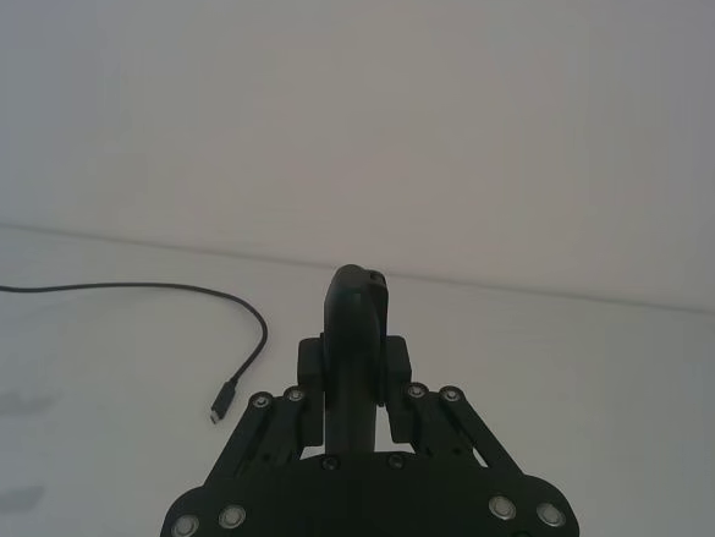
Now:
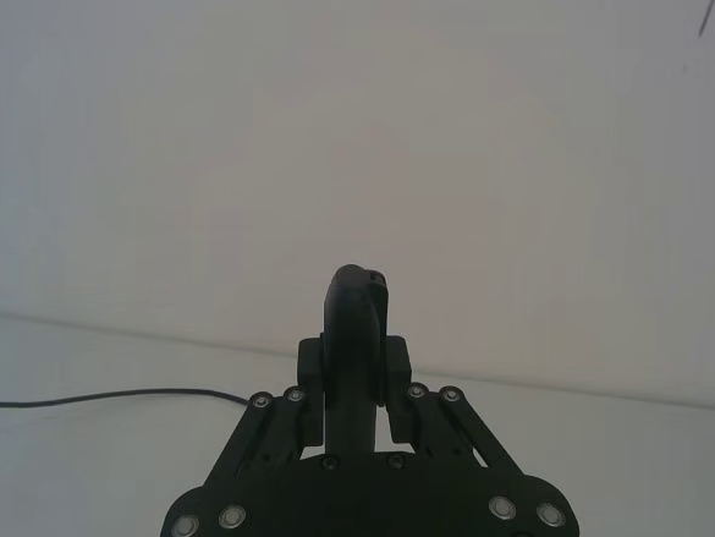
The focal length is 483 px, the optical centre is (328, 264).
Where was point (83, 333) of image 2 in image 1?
[70, 234]
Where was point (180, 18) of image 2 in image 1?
out of view
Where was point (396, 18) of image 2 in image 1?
out of view
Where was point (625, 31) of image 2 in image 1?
out of view
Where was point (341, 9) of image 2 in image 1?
out of view
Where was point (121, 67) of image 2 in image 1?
out of view
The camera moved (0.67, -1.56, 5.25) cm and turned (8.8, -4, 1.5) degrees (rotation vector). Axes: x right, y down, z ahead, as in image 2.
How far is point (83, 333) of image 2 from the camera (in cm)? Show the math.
In image 1: (70, 234)
Lens distortion: small
Without the rotation = (70, 234) rotated by (-8.8, 4, -1.5) degrees = (111, 314)
Shift in x = 111 - 83 = 28 px
Pixels from centre = 111 - 328 = -217 px
Depth = (focal length × move right - pixels from centre × move ahead) / shift = (483 × 0.67 - (-217) × 5.25) / 28 = (323.61 - (-1139.25)) / 28 = 1462.86 / 28 = 52.2 cm
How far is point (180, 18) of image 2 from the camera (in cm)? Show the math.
In image 1: out of view, so can't triangulate
Depth ≈ 41.2 cm
